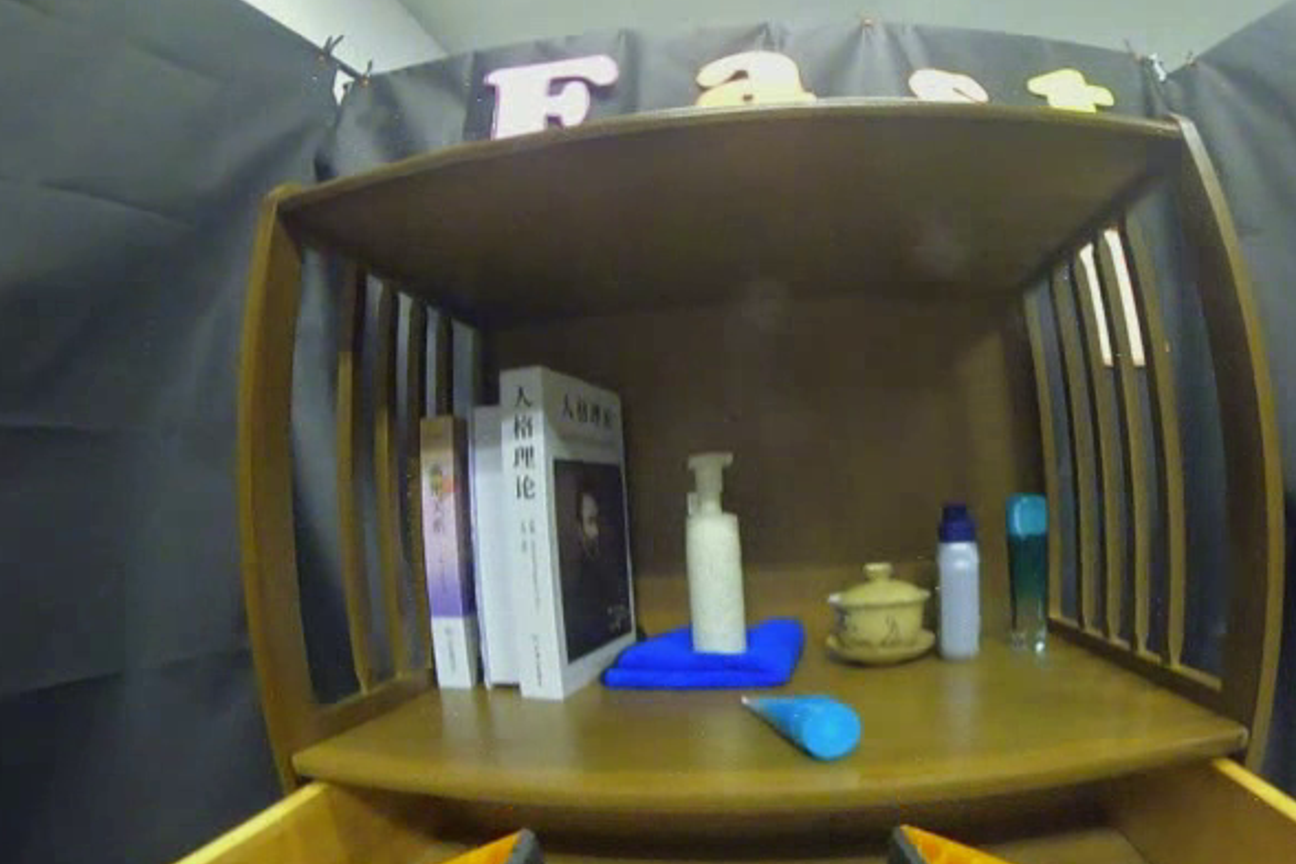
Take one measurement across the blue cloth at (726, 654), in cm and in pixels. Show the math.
True size ≈ 13.9 cm
Opposite edges: (616, 660), (800, 651)
Size in the image = sqrt((800 - 616)^2 + (660 - 651)^2) = 184 px
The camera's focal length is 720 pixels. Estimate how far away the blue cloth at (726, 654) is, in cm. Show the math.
Distance = focal length * true size / size in the image = 720 * 13.9 / 184 = 54.4 cm
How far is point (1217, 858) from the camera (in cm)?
26.7
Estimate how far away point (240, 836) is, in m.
0.28
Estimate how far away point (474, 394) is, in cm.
63.9
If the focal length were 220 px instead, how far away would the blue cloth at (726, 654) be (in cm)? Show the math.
Distance = focal length * true size / size in the image = 220 * 13.9 / 184 = 16.6 cm
